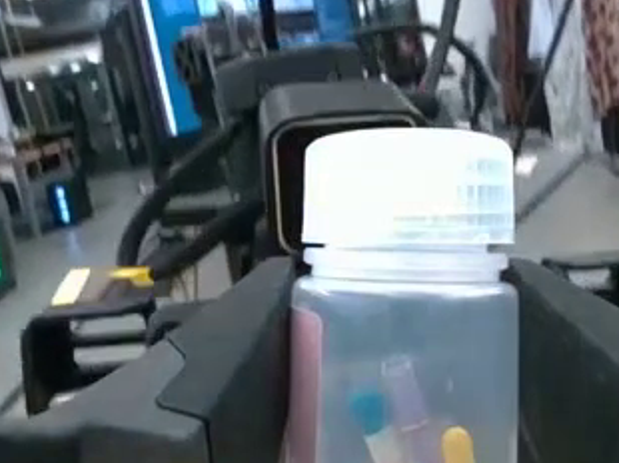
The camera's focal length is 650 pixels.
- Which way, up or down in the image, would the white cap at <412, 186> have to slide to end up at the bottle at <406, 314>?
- Down
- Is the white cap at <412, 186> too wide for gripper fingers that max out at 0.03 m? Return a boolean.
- False
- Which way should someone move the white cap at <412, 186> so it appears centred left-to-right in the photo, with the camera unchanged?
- Left
